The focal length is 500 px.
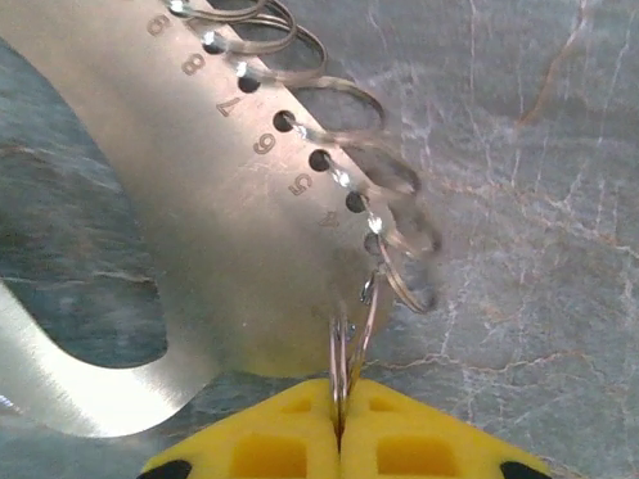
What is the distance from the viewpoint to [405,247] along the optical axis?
0.110m

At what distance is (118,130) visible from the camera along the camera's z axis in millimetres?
104

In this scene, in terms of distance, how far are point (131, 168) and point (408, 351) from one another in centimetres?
7.1

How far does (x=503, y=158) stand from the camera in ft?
0.365

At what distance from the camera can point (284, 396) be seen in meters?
0.084

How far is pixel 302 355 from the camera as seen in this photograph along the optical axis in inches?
4.25

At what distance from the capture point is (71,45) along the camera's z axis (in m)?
0.101

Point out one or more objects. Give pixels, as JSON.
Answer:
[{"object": "keyring", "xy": [350, 343]}]

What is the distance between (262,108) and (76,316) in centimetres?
5.8

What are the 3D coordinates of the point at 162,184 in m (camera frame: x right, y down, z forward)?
(-0.032, -0.011, 0.105)

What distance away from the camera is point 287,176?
0.104 meters

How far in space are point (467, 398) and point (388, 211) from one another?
4.7cm

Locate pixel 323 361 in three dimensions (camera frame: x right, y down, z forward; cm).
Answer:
(0.1, 2.6, 10.8)

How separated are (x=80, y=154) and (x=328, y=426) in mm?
75

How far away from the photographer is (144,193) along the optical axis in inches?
4.16
